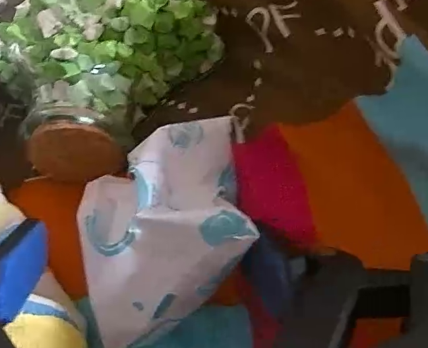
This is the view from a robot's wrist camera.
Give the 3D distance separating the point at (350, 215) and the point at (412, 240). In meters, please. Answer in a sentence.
Measured in 3D, the distance from the point at (350, 215) to the point at (412, 240) is 0.024m.

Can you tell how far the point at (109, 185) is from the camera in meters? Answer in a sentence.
The distance between the lens and the point at (109, 185) is 0.178m.

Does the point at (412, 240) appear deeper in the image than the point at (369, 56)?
No.

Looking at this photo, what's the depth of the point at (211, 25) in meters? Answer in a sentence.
From the lens, the point at (211, 25) is about 0.242m away.

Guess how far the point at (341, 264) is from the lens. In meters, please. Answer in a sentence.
Along the camera's viewing axis, the point at (341, 264) is 0.095m out.

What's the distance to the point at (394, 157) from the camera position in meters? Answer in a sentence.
The depth of the point at (394, 157) is 0.169m.

